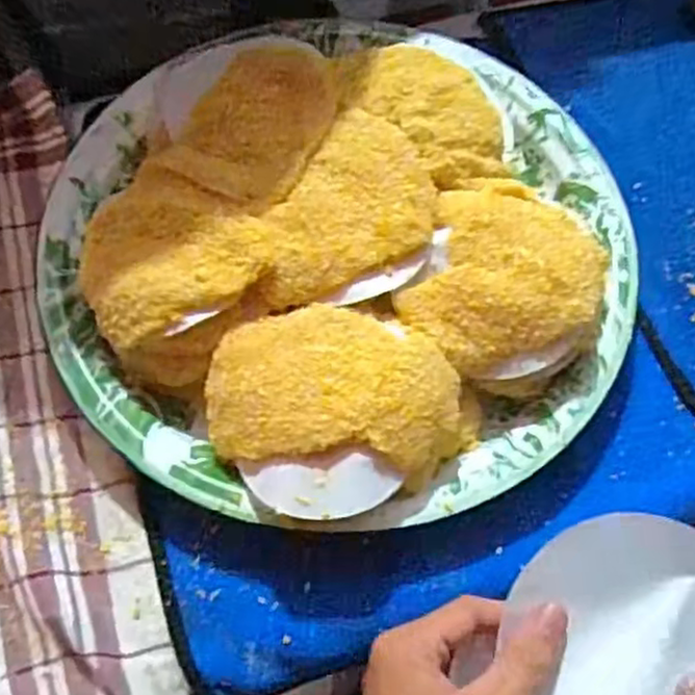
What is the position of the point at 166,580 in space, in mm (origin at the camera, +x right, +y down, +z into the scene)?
(-104, 134, 423)

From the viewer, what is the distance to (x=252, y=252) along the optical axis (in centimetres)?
42.6

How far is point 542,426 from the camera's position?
44.1 centimetres

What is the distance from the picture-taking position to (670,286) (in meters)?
0.521

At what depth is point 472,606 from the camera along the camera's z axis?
33.6 cm

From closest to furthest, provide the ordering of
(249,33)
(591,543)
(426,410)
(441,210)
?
1. (591,543)
2. (426,410)
3. (441,210)
4. (249,33)

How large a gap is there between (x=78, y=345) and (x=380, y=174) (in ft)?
0.697

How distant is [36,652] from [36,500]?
85 mm

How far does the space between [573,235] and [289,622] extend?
0.937 ft

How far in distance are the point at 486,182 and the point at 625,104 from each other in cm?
19.3

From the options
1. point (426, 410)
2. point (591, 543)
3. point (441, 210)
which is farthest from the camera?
point (441, 210)

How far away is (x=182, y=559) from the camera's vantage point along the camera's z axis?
429 mm

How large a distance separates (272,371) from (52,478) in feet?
0.529

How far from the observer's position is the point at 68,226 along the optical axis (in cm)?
48.5

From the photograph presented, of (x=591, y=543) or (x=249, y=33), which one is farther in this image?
(x=249, y=33)

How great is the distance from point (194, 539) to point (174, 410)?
0.281 feet

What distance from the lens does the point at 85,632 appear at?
1.328ft

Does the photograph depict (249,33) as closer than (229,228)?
No

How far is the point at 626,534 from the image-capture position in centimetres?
33.8

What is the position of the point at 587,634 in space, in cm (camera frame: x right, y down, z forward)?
(10.9, 13.0, 33.3)

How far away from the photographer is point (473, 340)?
428 millimetres

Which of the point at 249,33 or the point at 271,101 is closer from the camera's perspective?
the point at 271,101

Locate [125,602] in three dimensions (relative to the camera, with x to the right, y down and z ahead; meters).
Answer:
(-0.127, 0.146, 0.420)
